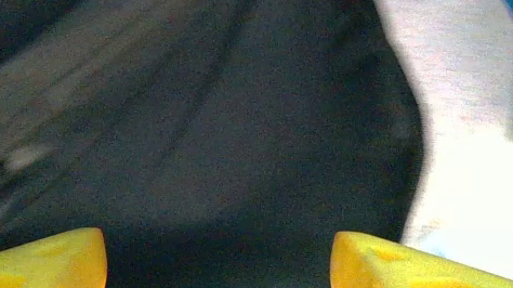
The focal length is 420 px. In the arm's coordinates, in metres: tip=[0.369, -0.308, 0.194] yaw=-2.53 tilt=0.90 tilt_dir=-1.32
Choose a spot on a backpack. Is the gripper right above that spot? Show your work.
Backpack: pixel (223, 110)
Where the gripper would land: (112, 251)
Offset right in the image ≈ 0.059 m
Offset up in the image ≈ 0.079 m
Image right, in the arm's axes = (cos(yaw), sin(yaw)) = (cos(-2.53), sin(-2.53)) = (-0.819, -0.574)
Image up, in the arm's axes = (-sin(yaw), cos(yaw)) = (0.574, -0.819)
Move = offset right × image right + offset up × image up = 0.059 × (-0.819, -0.574) + 0.079 × (0.574, -0.819) = (-0.003, -0.099) m
Target = tip + move = (0.369, -0.308) + (-0.003, -0.099) = (0.366, -0.407) m
Distance to move = √((-0.003)² + (-0.099)²) = 0.099 m
Lined up (within 0.02 m)? 0.099 ≥ 0.02, so no
